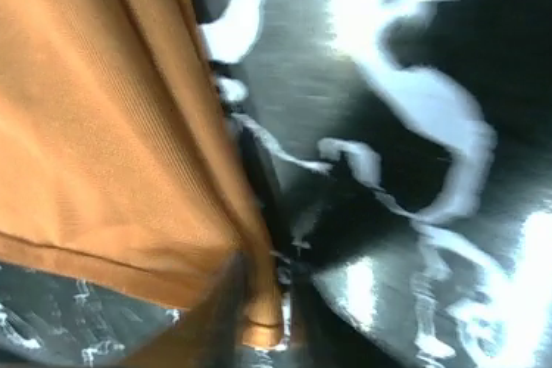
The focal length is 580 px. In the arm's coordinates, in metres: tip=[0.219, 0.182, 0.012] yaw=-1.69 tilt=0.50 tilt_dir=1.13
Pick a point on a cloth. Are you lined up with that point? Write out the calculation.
Cloth: at (6, 96)
Where the gripper would land: (266, 271)
Offset right in the image: about -0.077 m
Offset up in the image: about 0.033 m
Image right, in the arm's axes = (cos(yaw), sin(yaw)) = (cos(-1.69), sin(-1.69)) = (-0.119, -0.993)
Image up, in the arm's axes = (-sin(yaw), cos(yaw)) = (0.993, -0.119)
Move = offset right * image right + offset up * image up = -0.077 * (-0.119, -0.993) + 0.033 * (0.993, -0.119) = (0.042, 0.073) m
Goal = tip + move = (0.219, 0.182) + (0.042, 0.073) = (0.261, 0.255) m
Distance to move = sqrt(0.042^2 + 0.073^2) = 0.084 m
Lined up (within 0.02 m)? 0.084 >= 0.02, so no
